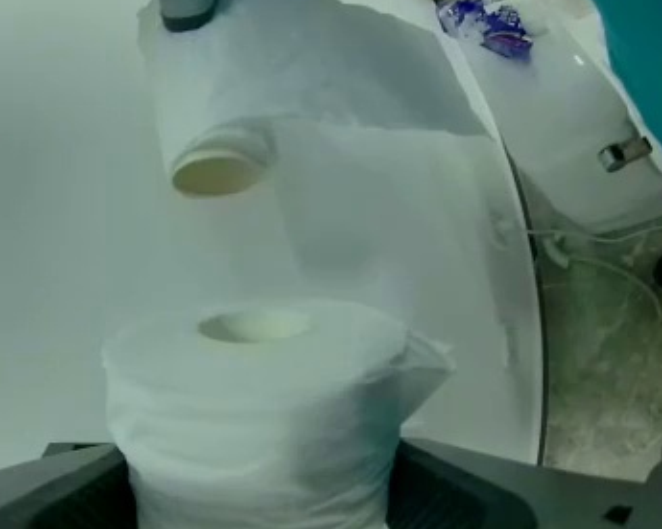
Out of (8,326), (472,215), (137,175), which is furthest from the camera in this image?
(472,215)

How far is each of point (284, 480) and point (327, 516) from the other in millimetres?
17

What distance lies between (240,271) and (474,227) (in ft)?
0.911

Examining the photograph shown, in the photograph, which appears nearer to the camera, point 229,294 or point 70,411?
point 70,411

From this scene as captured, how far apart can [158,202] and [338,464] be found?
0.234m

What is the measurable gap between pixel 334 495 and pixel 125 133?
289 millimetres

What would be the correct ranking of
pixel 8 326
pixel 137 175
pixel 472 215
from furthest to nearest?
pixel 472 215 > pixel 137 175 > pixel 8 326

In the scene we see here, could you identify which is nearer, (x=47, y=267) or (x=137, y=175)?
(x=47, y=267)

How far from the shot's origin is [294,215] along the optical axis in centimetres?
28.7

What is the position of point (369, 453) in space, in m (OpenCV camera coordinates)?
(0.011, 0.046, 0.064)

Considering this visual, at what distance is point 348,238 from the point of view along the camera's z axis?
0.302 m

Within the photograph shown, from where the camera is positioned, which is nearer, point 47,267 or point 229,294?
point 47,267

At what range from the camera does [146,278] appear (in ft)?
0.626

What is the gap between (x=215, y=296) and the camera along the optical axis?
0.735ft

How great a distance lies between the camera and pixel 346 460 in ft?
0.192

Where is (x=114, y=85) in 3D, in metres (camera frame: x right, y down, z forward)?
(-0.189, -0.178, 0.204)

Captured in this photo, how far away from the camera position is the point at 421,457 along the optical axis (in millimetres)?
65

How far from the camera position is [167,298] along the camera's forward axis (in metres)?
0.198

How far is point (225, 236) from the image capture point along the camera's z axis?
0.801ft

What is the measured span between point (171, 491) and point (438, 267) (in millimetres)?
328

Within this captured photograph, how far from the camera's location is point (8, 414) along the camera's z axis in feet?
0.322

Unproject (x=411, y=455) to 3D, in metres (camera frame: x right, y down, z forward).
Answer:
(0.023, 0.049, 0.067)

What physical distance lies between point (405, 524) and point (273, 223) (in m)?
0.256
